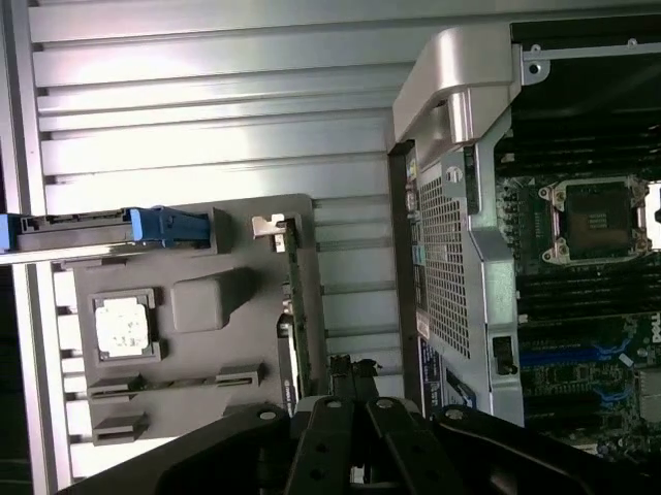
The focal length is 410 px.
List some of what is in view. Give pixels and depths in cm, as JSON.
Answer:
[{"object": "gpu", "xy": [293, 308], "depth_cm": 28.9}]

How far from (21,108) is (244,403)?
0.34 metres

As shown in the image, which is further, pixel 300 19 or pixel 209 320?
pixel 300 19

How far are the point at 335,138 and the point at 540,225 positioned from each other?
0.20m

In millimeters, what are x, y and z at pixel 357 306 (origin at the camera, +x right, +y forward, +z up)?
(26, 375, -50)

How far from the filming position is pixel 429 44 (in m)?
0.22

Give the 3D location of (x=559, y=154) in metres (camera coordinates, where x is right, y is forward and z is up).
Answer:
(0.202, 0.354, 0.086)

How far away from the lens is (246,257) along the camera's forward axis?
14.50 inches

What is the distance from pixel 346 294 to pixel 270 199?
0.11 metres

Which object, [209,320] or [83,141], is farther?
[83,141]

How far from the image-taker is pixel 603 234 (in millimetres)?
357

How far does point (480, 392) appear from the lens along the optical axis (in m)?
0.22

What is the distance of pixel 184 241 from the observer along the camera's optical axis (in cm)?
28.1

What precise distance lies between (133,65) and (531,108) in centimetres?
35.0

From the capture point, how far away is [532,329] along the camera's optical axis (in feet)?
1.17

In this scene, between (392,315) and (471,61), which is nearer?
(471,61)

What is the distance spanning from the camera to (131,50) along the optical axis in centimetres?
36.5

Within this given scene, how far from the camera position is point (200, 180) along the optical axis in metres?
0.37
